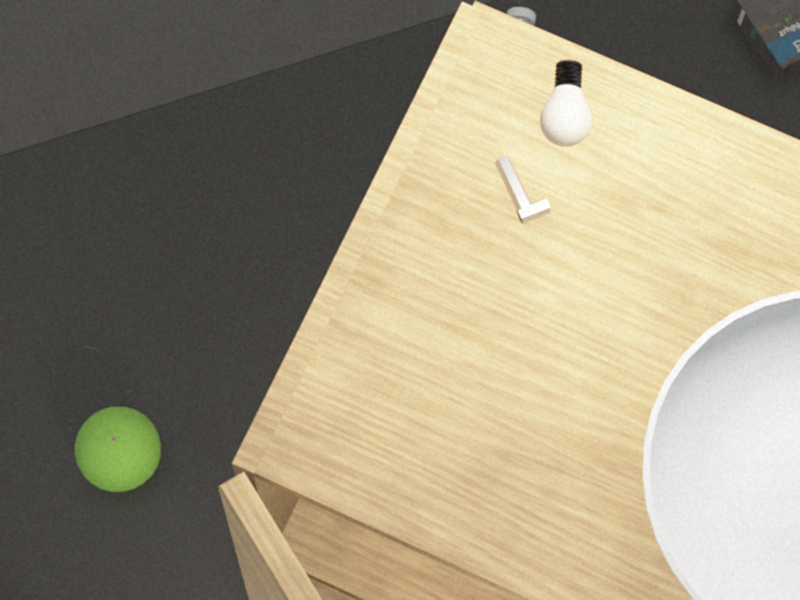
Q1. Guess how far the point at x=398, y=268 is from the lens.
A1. 1147 mm

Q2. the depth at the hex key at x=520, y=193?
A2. 1152 mm

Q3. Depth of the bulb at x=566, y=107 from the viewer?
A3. 1146 mm

